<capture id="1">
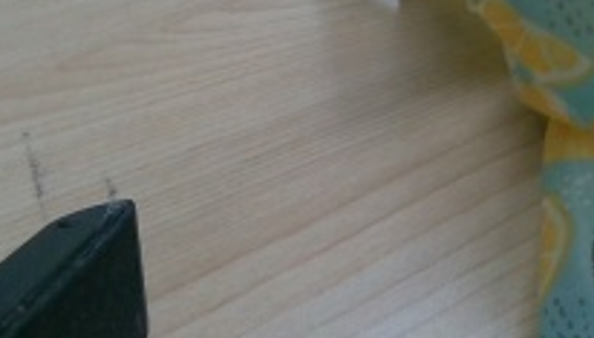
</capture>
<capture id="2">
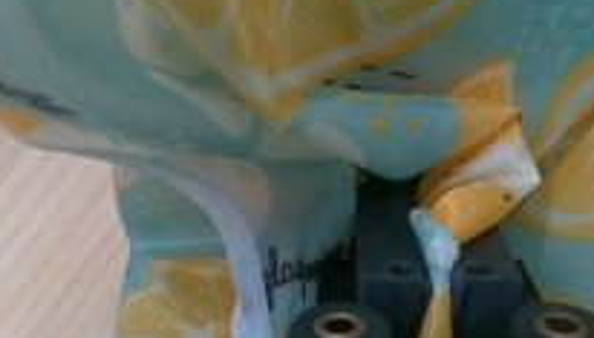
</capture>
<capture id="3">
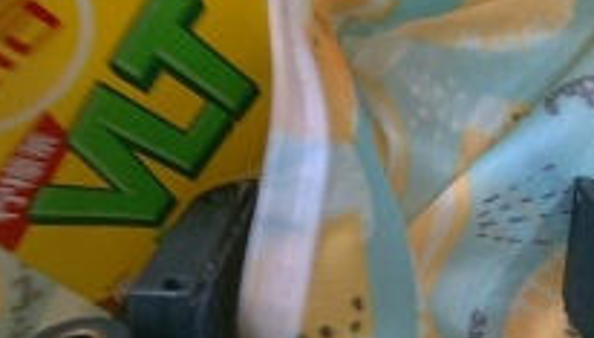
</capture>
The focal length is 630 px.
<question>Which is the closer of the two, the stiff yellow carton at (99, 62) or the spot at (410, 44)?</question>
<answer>the stiff yellow carton at (99, 62)</answer>
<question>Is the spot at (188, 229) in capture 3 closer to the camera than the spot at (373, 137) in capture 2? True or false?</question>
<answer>true</answer>
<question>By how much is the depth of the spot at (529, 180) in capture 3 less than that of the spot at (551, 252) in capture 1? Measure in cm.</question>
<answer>6.5 cm</answer>
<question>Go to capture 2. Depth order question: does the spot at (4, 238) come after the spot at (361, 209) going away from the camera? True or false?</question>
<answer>true</answer>
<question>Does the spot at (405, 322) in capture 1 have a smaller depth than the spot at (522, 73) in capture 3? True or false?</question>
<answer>false</answer>
